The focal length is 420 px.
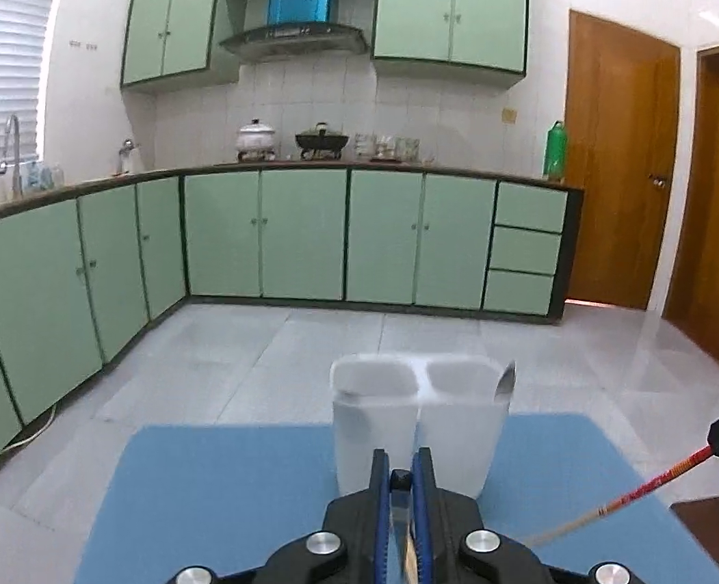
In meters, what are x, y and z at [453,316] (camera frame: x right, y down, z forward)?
(0.504, 0.127, 2.229)

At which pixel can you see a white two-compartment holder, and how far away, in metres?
[417, 428], 0.324 metres

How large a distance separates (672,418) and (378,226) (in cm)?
163.4

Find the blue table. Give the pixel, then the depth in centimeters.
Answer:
[195, 517], 32.6 centimeters

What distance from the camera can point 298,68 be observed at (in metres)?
2.391

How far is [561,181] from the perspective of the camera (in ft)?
6.683

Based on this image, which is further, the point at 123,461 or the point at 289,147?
the point at 289,147

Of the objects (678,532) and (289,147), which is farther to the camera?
(289,147)

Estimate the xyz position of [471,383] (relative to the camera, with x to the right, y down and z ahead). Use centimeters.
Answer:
(10.1, 8.2, 36.5)

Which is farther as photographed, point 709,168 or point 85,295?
point 709,168

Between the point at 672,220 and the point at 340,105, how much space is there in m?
2.363

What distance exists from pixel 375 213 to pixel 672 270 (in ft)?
6.861

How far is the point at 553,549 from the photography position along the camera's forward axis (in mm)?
289

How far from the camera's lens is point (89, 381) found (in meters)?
1.473

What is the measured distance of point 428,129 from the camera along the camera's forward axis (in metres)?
2.427

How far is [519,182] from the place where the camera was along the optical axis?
6.383 feet

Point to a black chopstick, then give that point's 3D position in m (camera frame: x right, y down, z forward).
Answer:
(400, 481), at (0.012, 0.056, 0.116)

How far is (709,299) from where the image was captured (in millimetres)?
2061

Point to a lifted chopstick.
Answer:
[639, 493]

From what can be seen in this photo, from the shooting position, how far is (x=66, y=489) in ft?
2.971

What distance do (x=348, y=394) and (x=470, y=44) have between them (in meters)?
2.122
